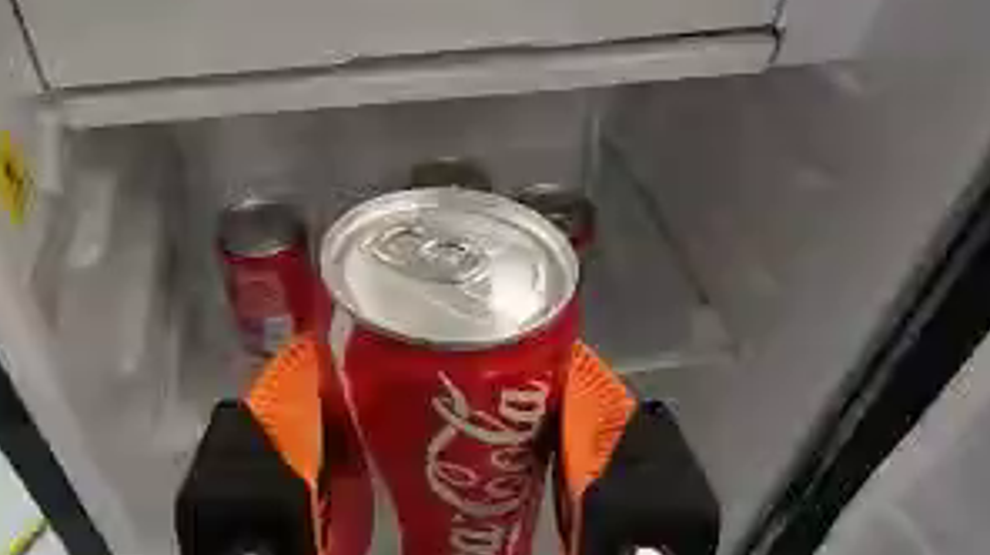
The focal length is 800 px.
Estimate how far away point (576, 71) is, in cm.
38.1
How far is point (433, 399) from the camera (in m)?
0.143
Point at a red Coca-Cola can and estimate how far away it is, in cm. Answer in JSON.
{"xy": [453, 279], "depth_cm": 15.0}
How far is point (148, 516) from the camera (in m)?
0.455
